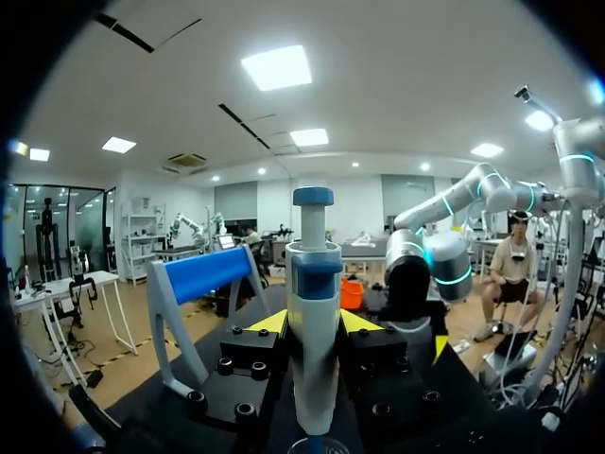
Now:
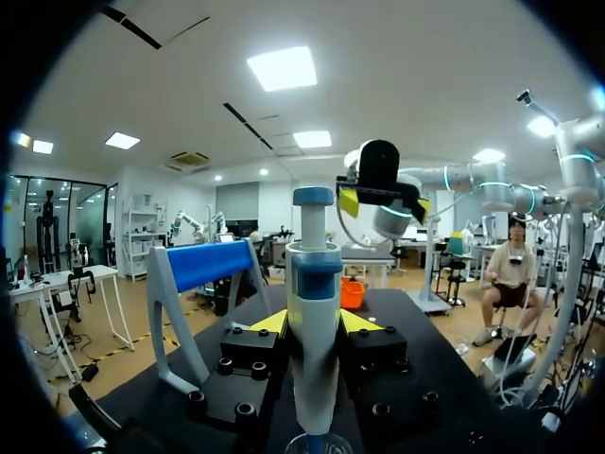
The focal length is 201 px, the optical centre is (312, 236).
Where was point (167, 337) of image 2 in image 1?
[170, 340]
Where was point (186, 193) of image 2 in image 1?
[184, 194]
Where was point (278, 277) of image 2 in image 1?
[278, 276]
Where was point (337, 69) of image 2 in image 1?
[332, 67]
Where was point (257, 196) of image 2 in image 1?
[255, 195]
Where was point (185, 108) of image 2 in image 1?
[181, 110]
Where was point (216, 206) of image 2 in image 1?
[215, 207]
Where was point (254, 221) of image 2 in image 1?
[253, 220]
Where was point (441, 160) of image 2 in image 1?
[439, 155]
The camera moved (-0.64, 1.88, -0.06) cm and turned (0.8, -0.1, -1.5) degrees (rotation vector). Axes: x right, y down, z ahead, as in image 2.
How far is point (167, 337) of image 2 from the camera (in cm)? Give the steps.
In image 1: (170, 340)
Lens distortion: too large to triangulate
Depth: about 143.0 cm
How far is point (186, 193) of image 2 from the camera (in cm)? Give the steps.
In image 1: (184, 194)
Lens distortion: too large to triangulate
Depth: about 481.3 cm
